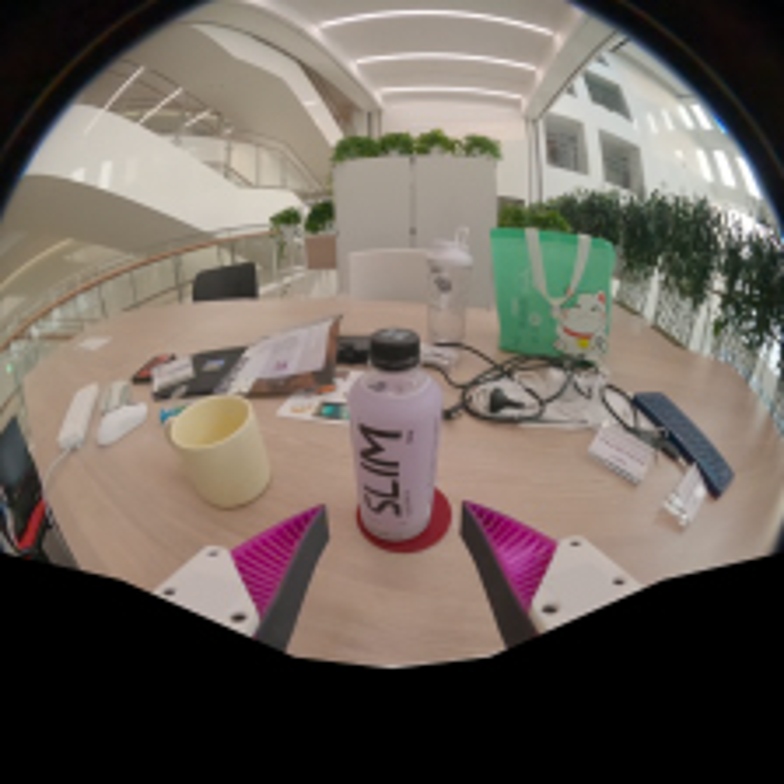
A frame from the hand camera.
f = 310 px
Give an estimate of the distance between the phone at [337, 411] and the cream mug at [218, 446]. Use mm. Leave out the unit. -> 205
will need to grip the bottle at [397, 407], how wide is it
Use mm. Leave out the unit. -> 57
